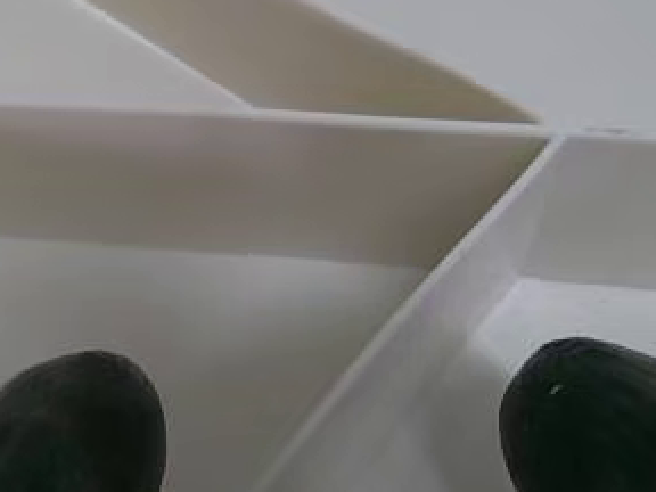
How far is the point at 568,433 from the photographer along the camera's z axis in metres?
0.085

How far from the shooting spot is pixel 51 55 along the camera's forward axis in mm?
160

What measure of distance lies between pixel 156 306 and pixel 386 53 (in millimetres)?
51

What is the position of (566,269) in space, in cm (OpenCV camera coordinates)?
(3.2, 0.4, 12.6)

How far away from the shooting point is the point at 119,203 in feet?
0.440

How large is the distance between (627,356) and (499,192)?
0.095 ft

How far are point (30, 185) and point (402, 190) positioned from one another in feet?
0.181

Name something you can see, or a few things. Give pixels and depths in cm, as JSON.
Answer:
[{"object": "rib", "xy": [361, 386], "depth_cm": 11.1}]

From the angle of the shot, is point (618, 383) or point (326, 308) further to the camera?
point (326, 308)

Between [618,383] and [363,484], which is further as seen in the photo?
[363,484]

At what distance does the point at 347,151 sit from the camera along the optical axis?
0.390 ft

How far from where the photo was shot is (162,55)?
0.518 feet

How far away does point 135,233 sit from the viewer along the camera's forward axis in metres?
0.137

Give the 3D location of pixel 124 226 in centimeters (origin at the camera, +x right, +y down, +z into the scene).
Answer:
(-3.0, -0.3, 13.7)

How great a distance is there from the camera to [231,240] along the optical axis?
0.133m

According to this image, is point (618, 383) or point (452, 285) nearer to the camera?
point (618, 383)

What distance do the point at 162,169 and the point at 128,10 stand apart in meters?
0.046

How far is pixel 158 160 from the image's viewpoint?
0.127 metres
